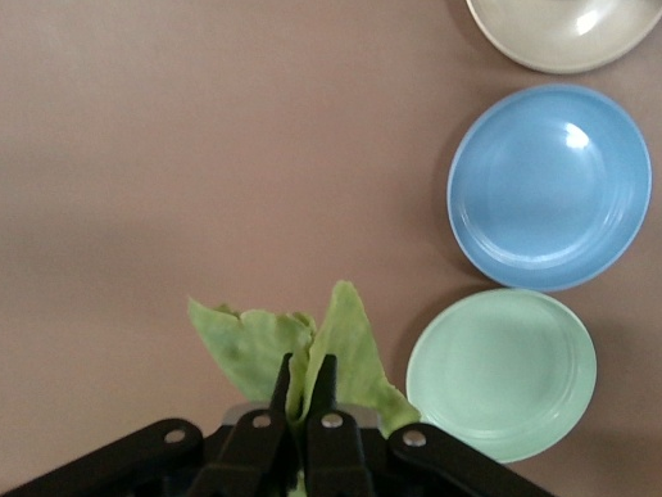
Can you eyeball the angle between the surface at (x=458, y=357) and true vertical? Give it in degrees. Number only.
88

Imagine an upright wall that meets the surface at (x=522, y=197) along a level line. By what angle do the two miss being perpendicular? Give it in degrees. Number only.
1

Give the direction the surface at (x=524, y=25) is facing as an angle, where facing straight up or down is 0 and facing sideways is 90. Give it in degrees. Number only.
10

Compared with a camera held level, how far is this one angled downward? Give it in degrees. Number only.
74

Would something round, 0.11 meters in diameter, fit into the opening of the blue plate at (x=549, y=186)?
Yes.

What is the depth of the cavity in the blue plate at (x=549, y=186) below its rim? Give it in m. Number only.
0.02

